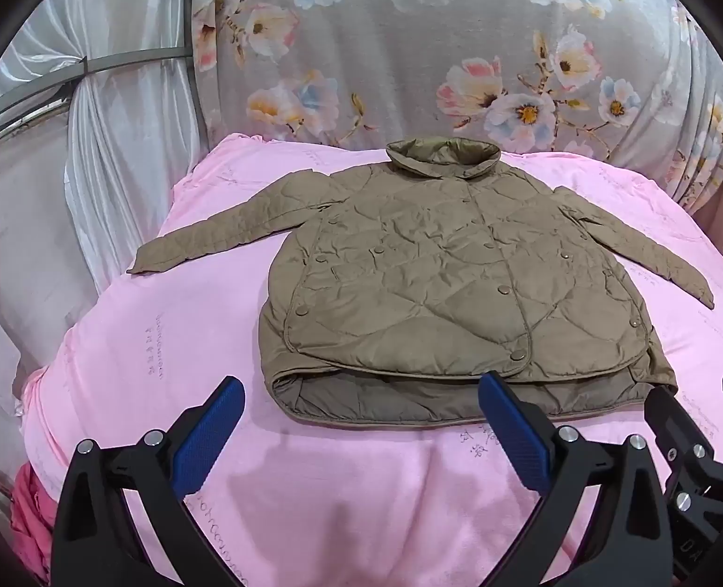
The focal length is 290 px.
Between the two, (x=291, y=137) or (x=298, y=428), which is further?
(x=291, y=137)

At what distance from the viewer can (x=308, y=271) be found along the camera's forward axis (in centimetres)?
32.9

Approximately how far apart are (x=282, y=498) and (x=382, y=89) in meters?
0.810

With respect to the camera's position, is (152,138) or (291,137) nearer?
(152,138)

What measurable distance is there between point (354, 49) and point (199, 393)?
0.761m

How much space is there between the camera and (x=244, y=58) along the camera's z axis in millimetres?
538

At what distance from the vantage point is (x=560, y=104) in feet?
1.659

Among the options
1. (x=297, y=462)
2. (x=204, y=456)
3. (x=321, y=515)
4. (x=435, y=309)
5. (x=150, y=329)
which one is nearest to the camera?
(x=204, y=456)

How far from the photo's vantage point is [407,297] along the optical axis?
0.287 m

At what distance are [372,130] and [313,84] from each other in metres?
0.211

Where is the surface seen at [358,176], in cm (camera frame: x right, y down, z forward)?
(-0.6, -23.8, 55.1)

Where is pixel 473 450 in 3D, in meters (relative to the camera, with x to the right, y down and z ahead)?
(0.085, 0.120, 0.184)

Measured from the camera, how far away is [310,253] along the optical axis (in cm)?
35.5

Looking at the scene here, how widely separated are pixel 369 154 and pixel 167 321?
0.627m

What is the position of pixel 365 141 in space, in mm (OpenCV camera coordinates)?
(11, -433, 736)

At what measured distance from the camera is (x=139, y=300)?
35.6 centimetres

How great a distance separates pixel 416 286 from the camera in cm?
29.7

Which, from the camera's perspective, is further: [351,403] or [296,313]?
[296,313]

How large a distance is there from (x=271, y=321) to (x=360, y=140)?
65.8cm

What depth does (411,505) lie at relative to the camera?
16.4cm

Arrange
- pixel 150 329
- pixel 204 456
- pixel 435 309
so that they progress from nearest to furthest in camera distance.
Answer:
pixel 204 456
pixel 435 309
pixel 150 329

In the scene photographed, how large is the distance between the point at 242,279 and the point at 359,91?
580mm

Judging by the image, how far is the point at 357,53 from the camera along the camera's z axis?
20.47 inches
